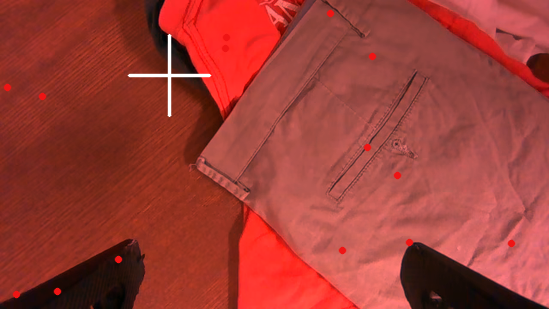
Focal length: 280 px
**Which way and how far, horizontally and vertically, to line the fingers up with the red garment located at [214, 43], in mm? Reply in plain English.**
Depth aside, aligning with the red garment located at [214, 43] needs a move of 44 millimeters to the left and 60 millimeters up.

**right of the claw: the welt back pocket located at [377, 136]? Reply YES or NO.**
YES.

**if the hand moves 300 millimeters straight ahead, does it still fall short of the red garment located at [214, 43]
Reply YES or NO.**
NO.

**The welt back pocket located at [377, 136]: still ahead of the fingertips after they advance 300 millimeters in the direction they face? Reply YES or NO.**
NO.

